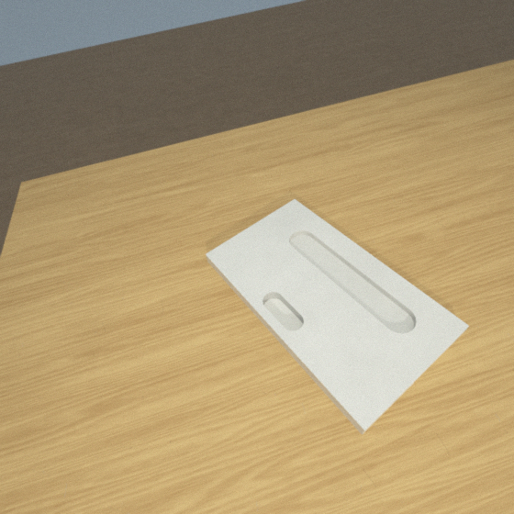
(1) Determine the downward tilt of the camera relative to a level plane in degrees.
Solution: 51 deg
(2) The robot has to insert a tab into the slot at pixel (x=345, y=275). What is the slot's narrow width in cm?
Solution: 3 centimetres
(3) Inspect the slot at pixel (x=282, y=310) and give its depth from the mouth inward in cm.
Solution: 1 centimetre
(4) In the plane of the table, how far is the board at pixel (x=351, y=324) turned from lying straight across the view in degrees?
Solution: 53 deg
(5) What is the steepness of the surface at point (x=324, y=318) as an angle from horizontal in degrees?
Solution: 0 deg
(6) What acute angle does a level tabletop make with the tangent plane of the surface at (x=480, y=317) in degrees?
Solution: 0 deg
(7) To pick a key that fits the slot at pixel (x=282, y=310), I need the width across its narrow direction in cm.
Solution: 2 centimetres
